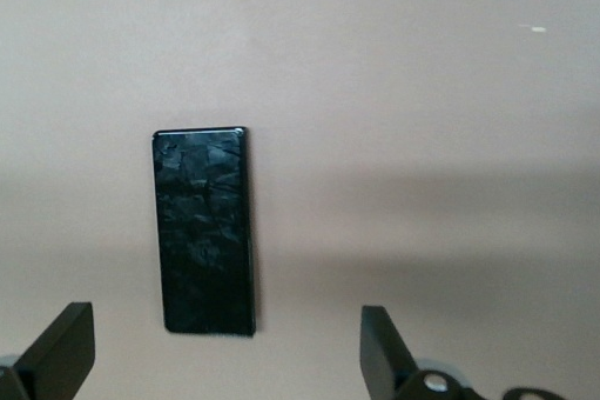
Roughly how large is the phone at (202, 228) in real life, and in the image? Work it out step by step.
Actual size: about 15.8 cm
Edge pixels: (198, 129), (208, 333)
Size in the image = sqrt((208 - 198)^2 + (333 - 129)^2) = 204 px
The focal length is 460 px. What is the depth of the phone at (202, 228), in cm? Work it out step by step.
Distance from the camera = focal length * actual size / size in the image = 460 * 15.8 / 204 = 35.6 cm
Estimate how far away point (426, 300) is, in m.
0.325
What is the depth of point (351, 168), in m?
0.325
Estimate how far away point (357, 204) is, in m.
0.327
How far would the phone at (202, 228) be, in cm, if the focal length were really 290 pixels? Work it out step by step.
Distance from the camera = focal length * actual size / size in the image = 290 * 15.8 / 204 = 22.5 cm
